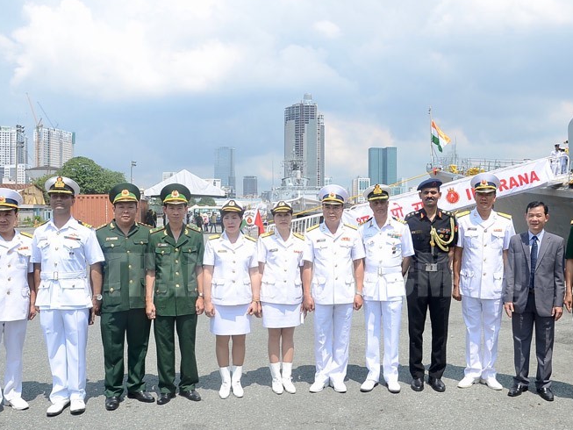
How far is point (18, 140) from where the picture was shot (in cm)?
5997

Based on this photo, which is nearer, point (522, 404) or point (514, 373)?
point (522, 404)

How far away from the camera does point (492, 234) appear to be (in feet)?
15.3

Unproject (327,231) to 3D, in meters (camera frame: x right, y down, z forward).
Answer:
(0.39, 0.15, 4.80)

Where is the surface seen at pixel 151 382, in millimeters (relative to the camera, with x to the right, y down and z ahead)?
(-1288, 1597, 4869)

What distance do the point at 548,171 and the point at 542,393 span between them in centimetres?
985

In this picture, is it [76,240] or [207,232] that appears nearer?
[76,240]

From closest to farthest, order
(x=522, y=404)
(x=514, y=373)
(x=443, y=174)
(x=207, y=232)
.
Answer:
1. (x=522, y=404)
2. (x=514, y=373)
3. (x=443, y=174)
4. (x=207, y=232)

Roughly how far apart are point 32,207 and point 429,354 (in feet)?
216

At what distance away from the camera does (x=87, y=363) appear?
18.0ft

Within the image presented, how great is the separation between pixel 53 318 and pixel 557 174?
45.3 ft

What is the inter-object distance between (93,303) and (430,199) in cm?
315

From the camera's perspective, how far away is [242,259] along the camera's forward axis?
4542 mm

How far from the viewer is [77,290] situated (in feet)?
13.9

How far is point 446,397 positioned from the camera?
14.3 ft

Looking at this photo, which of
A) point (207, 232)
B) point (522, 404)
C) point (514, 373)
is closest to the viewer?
point (522, 404)

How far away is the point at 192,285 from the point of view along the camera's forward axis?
4446 millimetres

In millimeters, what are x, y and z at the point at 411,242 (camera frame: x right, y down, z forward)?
(1180, 262, 4747)

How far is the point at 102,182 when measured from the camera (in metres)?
65.2

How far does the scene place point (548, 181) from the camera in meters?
12.8

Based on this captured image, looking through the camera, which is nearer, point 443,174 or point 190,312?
point 190,312

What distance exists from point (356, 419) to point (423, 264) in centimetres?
158

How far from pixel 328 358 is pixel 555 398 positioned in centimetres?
199
